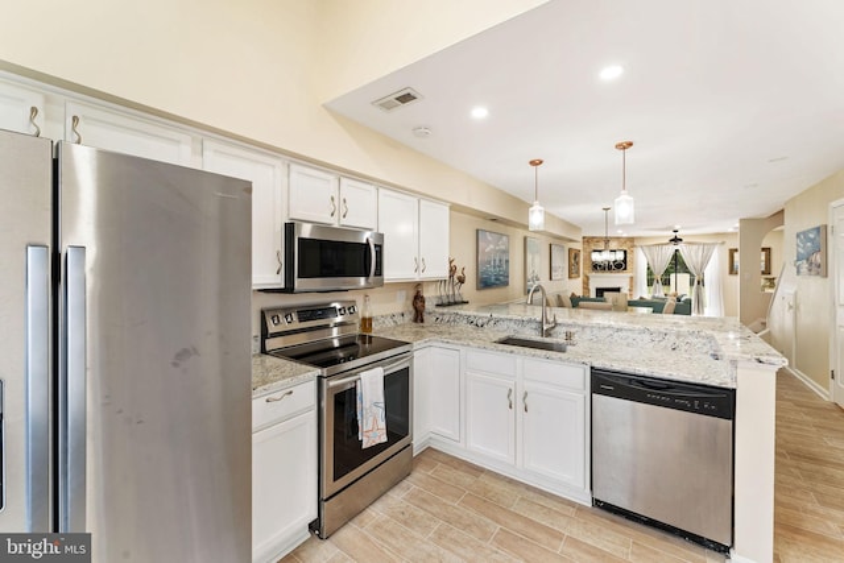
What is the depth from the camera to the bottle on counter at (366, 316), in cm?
282.8
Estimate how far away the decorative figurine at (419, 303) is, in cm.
342.8
